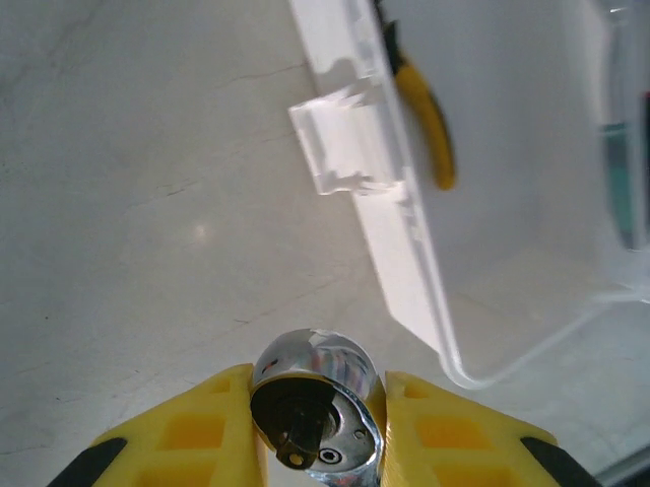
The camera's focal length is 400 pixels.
The real-world distance between the spot at pixel x=72, y=294 and the spot at pixel x=305, y=294 is approximately 11.8cm.
From the viewpoint of this photo, the spot at pixel x=461, y=21 is 22.7cm away.
The photo places the spot at pixel x=596, y=221 at a depth of 21.0cm.
From the camera's viewpoint, the farther of the spot at pixel x=571, y=95 and the spot at pixel x=625, y=265 is the spot at pixel x=571, y=95.
